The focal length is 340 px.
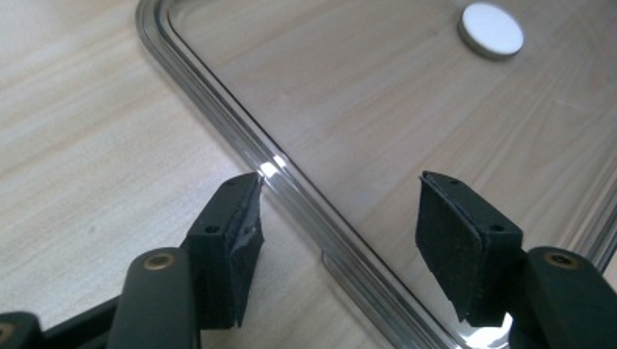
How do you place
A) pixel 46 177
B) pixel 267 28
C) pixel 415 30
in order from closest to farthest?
pixel 46 177 < pixel 267 28 < pixel 415 30

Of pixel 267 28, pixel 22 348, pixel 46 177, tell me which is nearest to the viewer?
pixel 22 348

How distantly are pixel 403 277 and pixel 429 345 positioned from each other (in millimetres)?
23

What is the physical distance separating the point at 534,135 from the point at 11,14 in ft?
0.751

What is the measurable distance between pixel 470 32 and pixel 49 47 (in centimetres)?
19.2

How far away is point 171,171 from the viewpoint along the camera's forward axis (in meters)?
0.118

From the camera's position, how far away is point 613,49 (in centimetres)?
21.0

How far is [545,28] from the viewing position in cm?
20.2

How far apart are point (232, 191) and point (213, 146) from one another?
4.9 centimetres

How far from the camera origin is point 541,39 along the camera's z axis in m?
0.197

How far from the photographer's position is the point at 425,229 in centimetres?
9.6

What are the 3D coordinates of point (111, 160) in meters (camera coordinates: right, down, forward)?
(-0.067, -0.005, 0.115)

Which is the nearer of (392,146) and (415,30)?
(392,146)

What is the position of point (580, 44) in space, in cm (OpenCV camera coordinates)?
(16.3, -7.8, 20.4)

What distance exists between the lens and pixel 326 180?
13.0cm

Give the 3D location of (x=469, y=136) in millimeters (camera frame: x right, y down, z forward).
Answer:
(73, -17, 155)

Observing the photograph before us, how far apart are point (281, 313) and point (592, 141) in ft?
0.585

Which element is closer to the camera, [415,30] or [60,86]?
[60,86]

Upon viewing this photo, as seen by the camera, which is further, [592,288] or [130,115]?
[130,115]

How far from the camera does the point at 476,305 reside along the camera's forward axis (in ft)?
0.239

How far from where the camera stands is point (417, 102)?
0.510 ft

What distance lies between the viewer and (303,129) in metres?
0.136
